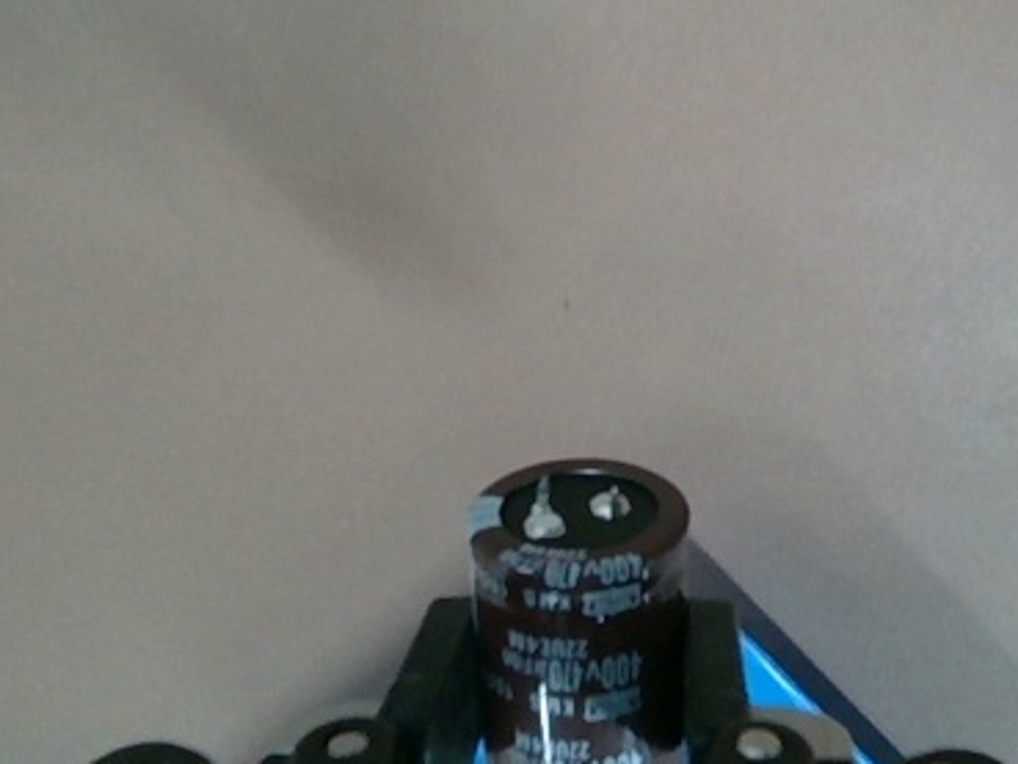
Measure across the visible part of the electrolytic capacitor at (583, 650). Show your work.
True size ≈ 2.7 cm
Opposite edges: (478, 650), (682, 650)
Apparent size = 682 − 478 = 204 px
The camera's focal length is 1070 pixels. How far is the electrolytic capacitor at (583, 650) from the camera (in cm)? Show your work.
Depth = focal length × true size ÷ apparent size = 1070 × 2.7 ÷ 204 = 14.2 cm
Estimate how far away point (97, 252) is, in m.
0.278
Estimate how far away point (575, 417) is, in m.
0.290
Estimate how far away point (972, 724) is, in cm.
31.7
